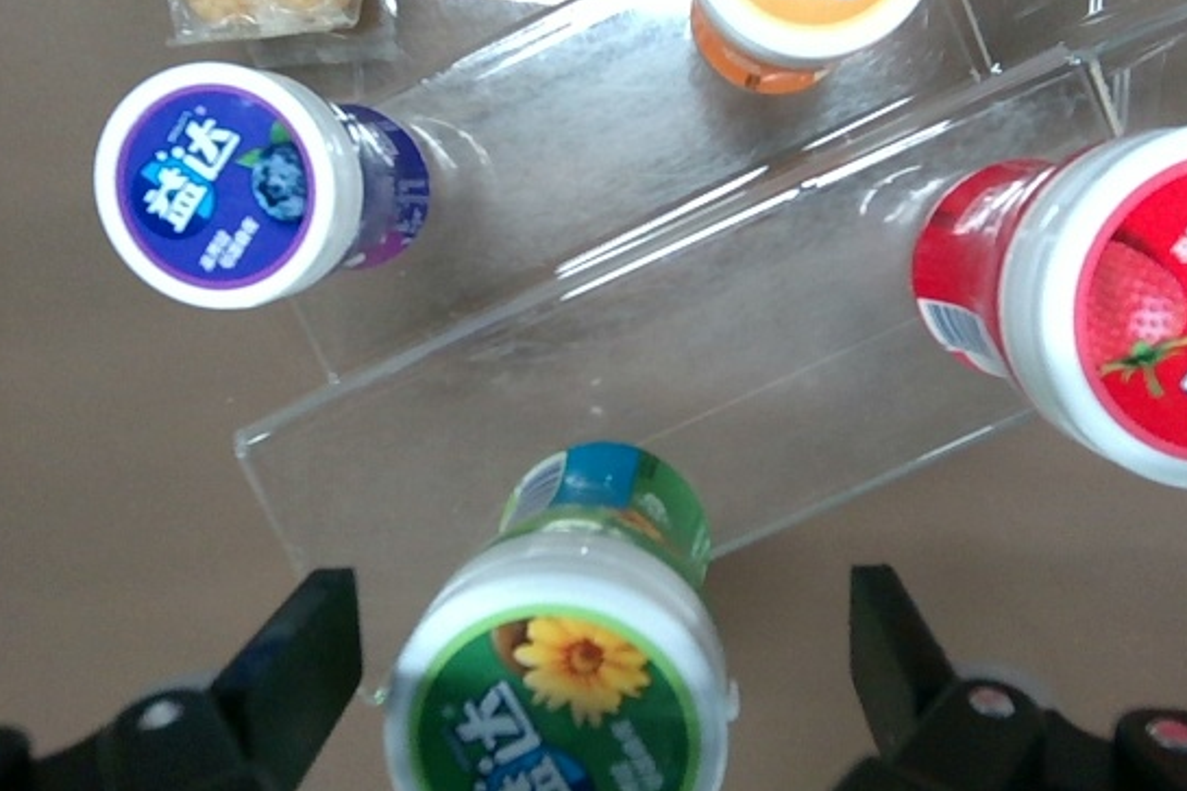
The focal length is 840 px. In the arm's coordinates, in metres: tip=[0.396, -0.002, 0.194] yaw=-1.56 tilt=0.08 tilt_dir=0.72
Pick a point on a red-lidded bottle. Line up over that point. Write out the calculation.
Red-lidded bottle: at (1177, 310)
Spot straight below the gripper: (612, 575)
Error right in the picture ≈ 0.087 m
Error up in the picture ≈ 0.050 m
Picture right, in the arm's axes = (cos(yaw), sin(yaw)) = (cos(-1.56), sin(-1.56)) = (0.011, -1.000)
Picture up, in the arm's axes = (-sin(yaw), cos(yaw)) = (1.000, 0.011)
Move = error right · picture right + error up · picture up = 0.087 · (0.011, -1.000) + 0.050 · (1.000, 0.011) = (0.051, -0.086) m
Target = tip + move = (0.396, -0.002) + (0.051, -0.086) = (0.447, -0.088) m
Distance to move = √(0.051² + (-0.086)²) = 0.100 m
Lined up to begin with (within 0.02 m)? 0.100 ≥ 0.02, so no
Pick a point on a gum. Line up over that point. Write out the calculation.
Gum: at (565, 689)
Spot straight below the gripper: (612, 575)
Error right in the picture ≈ -0.004 m
Error up in the picture ≈ -0.006 m
Picture right, in the arm's axes = (cos(yaw), sin(yaw)) = (cos(-1.56), sin(-1.56)) = (0.011, -1.000)
Picture up, in the arm's axes = (-sin(yaw), cos(yaw)) = (1.000, 0.011)
Move = error right · picture right + error up · picture up = -0.004 · (0.011, -1.000) + (-0.006) · (1.000, 0.011) = (-0.006, 0.004) m
Target = tip + move = (0.396, -0.002) + (-0.006, 0.004) = (0.390, 0.002) m
Distance to move = √((-0.006)² + 0.004²) = 0.007 m
Lined up to begin with (within 0.02 m)? 0.007 < 0.02, so yes
